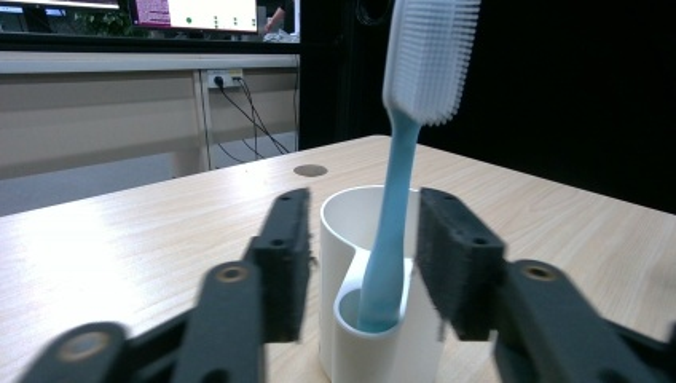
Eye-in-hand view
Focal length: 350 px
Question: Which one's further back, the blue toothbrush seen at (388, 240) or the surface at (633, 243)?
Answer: The surface at (633, 243) is further.

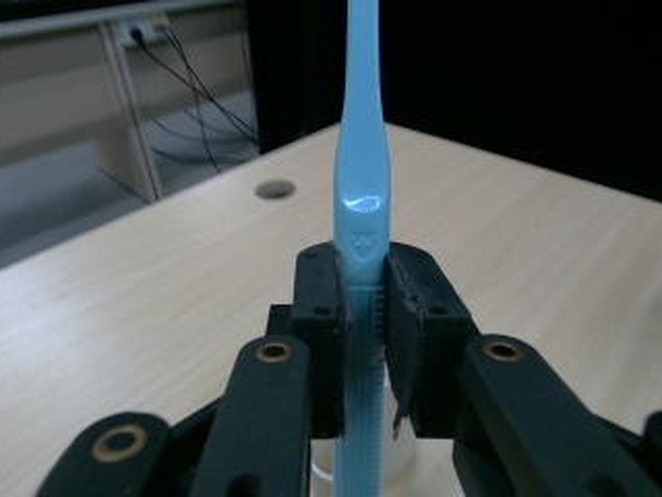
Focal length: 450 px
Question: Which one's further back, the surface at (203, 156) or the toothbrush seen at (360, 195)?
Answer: The surface at (203, 156) is further.

